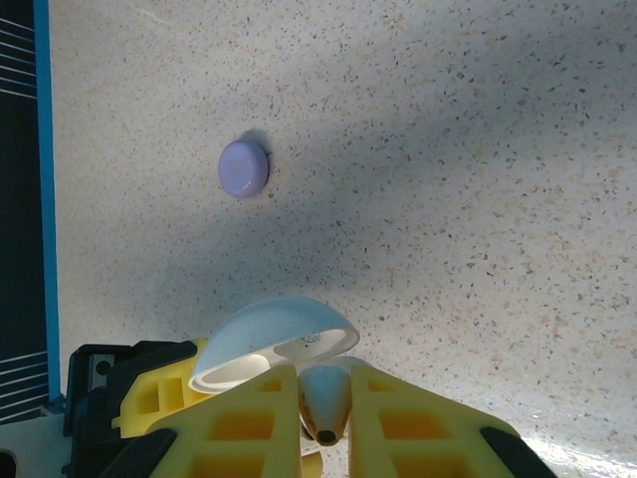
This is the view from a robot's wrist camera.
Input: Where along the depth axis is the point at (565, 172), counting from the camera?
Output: 20.2 cm from the camera.
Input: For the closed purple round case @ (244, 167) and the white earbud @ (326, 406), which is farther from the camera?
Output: The farther one is the closed purple round case.
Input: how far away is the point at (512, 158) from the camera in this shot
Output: Approximately 21.7 cm.
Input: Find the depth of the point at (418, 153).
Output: Roughly 24.9 cm.
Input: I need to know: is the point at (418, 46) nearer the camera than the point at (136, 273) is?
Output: yes
